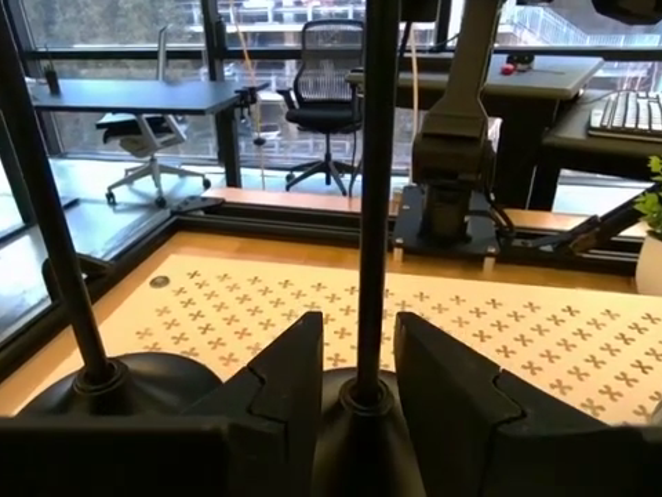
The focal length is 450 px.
[request] Quick one: depth of the surface at 39,388?
a) 246.6 centimeters b) 68.5 centimeters c) 130.0 centimeters d) 36.1 centimeters
[reply] d
[request] Between the surface at 91,355 and the surface at 210,24, what's the distance?
a) 349.3 centimeters b) 239.3 centimeters
[reply] a
[request] Work out which of the surface at 366,412 and the surface at 497,220 is closer to the camera.
a) the surface at 366,412 b) the surface at 497,220
[reply] a
[request] Depth of the surface at 91,66 from the viewer?
a) 208.1 centimeters b) 336.2 centimeters c) 543.2 centimeters
[reply] b
[request] How far away does the surface at 91,355 sit from the point where this was shot?
a) 6.8 centimeters b) 20.0 centimeters c) 11.6 centimeters
[reply] c
[request] So how far away from us is the surface at 159,217 in this picture?
a) 371.4 centimeters b) 63.9 centimeters c) 206.5 centimeters d) 114.8 centimeters
[reply] b
